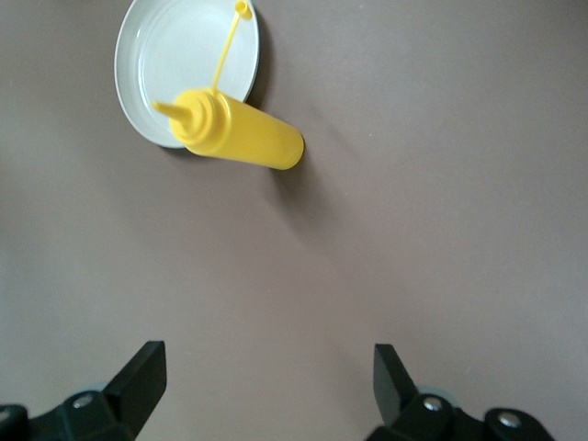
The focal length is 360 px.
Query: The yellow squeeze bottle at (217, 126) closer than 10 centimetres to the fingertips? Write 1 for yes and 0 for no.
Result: 0
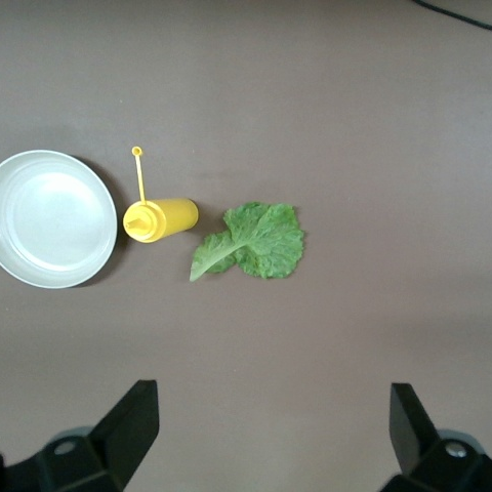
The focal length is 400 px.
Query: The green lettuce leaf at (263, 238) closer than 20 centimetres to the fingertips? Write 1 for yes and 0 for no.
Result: 0
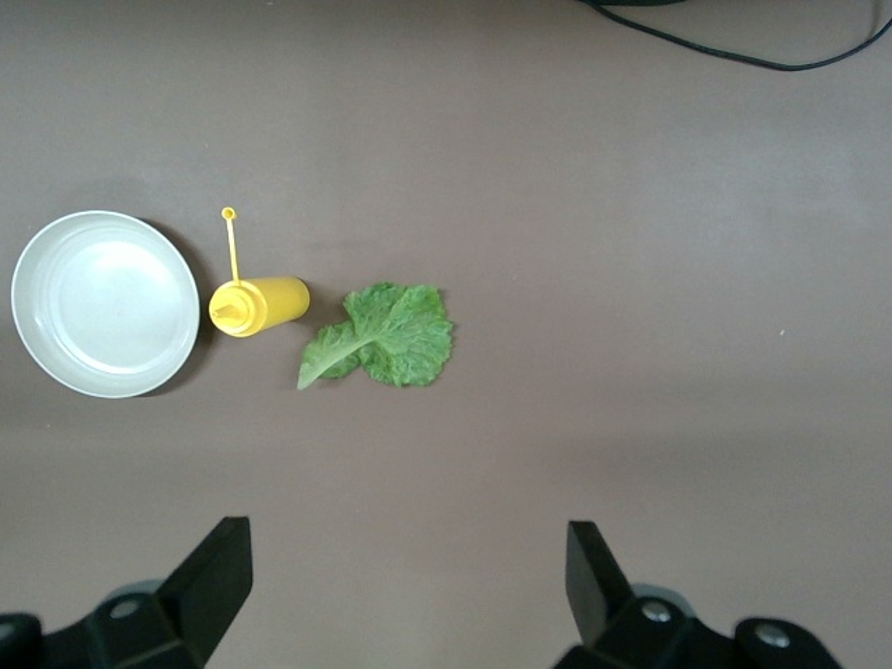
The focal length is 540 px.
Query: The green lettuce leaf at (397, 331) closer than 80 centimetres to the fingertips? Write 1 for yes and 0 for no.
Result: 1
